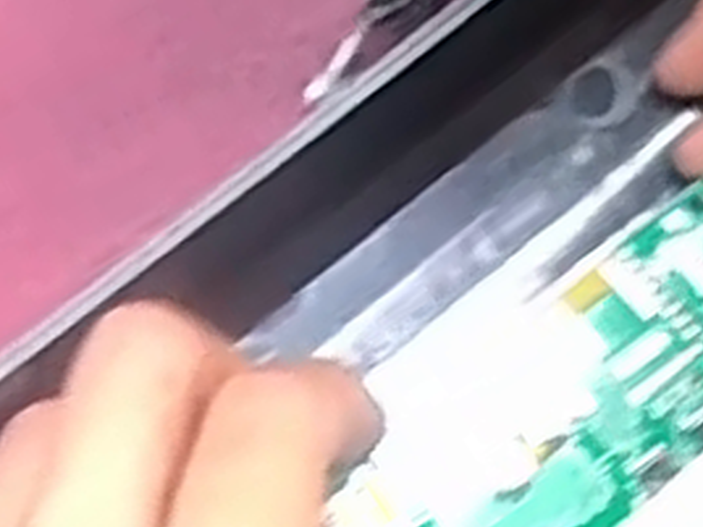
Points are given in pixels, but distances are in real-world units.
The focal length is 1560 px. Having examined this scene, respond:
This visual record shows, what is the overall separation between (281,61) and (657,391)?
0.091 m

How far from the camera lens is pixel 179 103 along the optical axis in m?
0.286

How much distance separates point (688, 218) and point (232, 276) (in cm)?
8.4

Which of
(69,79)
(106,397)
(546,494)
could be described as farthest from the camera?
(69,79)

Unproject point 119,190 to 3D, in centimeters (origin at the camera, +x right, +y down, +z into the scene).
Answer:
(-4.1, -1.3, 28.0)

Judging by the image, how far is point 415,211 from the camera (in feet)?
0.894

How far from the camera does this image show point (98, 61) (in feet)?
0.946

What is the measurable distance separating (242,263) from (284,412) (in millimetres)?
82

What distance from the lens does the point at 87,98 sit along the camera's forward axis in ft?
0.937

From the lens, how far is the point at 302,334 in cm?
26.5

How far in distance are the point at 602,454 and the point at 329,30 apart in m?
0.094

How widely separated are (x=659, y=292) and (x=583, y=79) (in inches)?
1.67

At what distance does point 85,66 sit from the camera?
0.287 m

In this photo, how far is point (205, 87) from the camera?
28.7 centimetres

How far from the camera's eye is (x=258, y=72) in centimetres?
28.8

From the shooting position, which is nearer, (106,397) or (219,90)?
(106,397)

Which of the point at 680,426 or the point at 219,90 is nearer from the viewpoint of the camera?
the point at 680,426

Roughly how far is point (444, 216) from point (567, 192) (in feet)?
0.073

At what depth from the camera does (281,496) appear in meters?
0.205

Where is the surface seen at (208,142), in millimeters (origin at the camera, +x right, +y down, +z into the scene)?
(-25, -21, 283)

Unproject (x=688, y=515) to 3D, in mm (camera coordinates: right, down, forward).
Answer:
(55, 41, 249)

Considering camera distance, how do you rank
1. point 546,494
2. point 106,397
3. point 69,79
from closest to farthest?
1. point 106,397
2. point 546,494
3. point 69,79

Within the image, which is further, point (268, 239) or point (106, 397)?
point (268, 239)
